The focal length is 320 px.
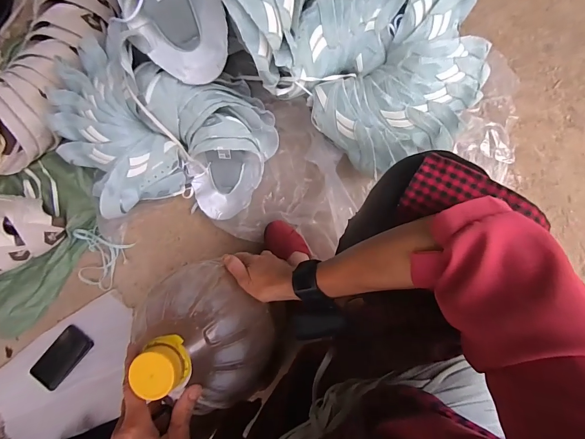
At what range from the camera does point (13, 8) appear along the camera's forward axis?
2.724ft

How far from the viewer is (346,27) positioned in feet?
1.974

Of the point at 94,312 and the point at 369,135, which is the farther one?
the point at 94,312

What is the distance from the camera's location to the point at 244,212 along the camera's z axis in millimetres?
718

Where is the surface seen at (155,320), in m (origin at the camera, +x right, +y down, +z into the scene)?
(-0.163, 0.120, 0.386)

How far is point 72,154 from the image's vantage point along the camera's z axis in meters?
0.656

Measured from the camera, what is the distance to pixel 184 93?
61.2 cm

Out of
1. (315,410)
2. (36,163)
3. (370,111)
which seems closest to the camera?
(315,410)

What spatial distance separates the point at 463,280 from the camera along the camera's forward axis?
233 mm

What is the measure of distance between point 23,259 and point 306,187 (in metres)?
0.627

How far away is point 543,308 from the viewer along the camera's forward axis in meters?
0.184

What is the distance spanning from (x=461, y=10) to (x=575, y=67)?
32.4 centimetres

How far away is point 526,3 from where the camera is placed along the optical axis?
696 mm

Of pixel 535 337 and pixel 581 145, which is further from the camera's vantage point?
pixel 581 145

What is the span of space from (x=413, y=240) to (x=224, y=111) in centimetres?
50.9

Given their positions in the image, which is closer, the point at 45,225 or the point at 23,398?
the point at 45,225

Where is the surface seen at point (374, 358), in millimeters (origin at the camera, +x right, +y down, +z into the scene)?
(92, 156, 359)

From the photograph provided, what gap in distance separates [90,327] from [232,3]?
2.438ft

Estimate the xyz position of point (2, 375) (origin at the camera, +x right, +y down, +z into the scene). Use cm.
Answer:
(-66.5, 35.8, 75.4)

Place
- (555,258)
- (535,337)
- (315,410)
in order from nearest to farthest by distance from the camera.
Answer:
(535,337) < (555,258) < (315,410)

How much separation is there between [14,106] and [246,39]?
0.500 metres

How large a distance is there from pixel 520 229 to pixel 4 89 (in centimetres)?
88.0

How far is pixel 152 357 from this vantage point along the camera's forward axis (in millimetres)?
331
